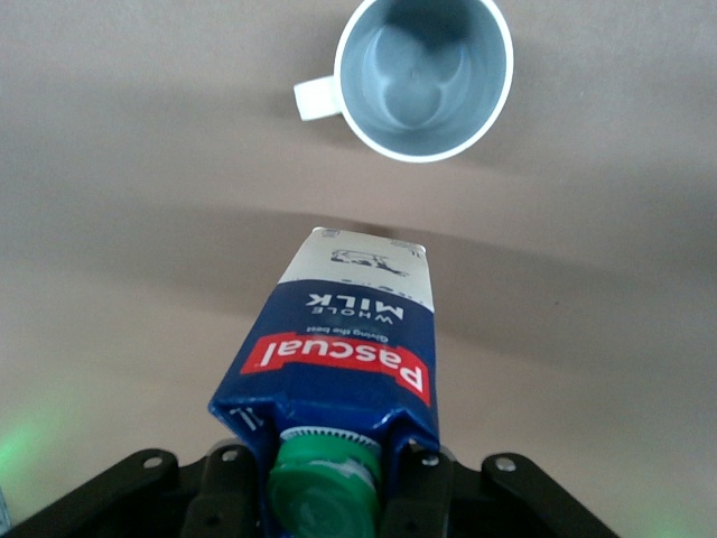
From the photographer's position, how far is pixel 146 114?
1.031 ft

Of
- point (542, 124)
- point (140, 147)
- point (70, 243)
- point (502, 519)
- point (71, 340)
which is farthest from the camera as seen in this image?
point (71, 340)

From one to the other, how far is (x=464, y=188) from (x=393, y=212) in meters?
0.054

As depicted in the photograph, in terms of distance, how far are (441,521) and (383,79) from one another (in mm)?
273

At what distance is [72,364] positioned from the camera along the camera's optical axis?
0.420 metres

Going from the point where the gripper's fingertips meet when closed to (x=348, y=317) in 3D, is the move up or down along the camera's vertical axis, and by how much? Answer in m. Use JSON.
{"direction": "up", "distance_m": 0.047}

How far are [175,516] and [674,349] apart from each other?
0.396m

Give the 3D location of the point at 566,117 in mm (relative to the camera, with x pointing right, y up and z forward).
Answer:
(138, 106, 291)

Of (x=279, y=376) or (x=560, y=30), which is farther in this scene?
(x=560, y=30)

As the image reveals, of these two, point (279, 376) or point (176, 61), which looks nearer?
point (279, 376)

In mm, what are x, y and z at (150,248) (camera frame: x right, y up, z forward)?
(-176, 21, 360)

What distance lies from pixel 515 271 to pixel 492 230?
0.132 feet

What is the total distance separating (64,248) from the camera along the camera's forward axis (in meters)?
0.367

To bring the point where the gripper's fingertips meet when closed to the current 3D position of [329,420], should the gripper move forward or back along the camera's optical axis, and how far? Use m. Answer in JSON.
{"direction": "back", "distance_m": 0.050}

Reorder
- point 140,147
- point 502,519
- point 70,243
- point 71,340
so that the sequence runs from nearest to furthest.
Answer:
point 502,519 → point 140,147 → point 70,243 → point 71,340

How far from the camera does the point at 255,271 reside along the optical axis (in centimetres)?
36.1

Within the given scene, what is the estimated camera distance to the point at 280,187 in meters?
0.328

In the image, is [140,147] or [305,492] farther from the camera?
[140,147]

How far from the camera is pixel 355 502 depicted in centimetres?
10.6

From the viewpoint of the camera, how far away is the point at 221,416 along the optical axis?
118 mm

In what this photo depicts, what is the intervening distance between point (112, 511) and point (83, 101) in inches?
12.50

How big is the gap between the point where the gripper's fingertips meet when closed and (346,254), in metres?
0.082

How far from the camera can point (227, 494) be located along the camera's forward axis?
0.094 m

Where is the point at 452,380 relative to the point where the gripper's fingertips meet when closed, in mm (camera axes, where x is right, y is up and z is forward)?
(91, -34, 226)

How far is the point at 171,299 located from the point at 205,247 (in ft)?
0.210

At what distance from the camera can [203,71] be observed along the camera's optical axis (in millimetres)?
298

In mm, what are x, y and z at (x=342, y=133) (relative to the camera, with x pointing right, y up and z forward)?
(-14, 99, 309)
